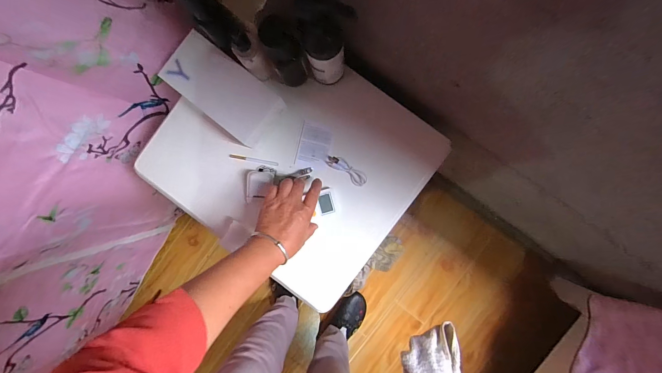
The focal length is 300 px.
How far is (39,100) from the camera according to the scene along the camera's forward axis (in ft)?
1.272

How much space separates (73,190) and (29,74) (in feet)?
0.759

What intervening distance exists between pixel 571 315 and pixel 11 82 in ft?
4.174

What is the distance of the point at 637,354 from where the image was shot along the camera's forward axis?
0.564 m

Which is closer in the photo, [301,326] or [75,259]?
[75,259]

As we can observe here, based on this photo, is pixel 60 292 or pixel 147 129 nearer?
pixel 147 129

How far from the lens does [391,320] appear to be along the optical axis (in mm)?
1018

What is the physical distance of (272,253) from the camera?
0.398 metres

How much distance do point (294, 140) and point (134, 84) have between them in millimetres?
277

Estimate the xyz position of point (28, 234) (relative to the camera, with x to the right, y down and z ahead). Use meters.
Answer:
(-0.495, 0.079, 0.493)

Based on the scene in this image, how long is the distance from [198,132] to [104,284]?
598 millimetres

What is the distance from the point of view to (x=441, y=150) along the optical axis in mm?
500

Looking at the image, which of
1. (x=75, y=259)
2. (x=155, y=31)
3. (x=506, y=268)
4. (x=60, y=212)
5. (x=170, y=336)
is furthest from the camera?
(x=506, y=268)

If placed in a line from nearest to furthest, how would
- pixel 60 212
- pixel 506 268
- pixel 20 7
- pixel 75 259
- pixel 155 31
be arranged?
pixel 20 7
pixel 155 31
pixel 60 212
pixel 75 259
pixel 506 268

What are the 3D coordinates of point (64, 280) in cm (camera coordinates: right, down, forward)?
(-59.3, 21.0, 67.0)

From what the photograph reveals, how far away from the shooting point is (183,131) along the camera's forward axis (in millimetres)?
533

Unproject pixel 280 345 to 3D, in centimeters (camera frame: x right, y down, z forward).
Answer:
(-12.7, 39.7, 75.5)

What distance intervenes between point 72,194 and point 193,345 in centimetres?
42.1

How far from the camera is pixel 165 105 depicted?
1.936 feet

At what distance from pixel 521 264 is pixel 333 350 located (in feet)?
2.214

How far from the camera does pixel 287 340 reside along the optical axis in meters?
0.801

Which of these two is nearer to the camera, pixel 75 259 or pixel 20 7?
pixel 20 7

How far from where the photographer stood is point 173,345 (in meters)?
0.278
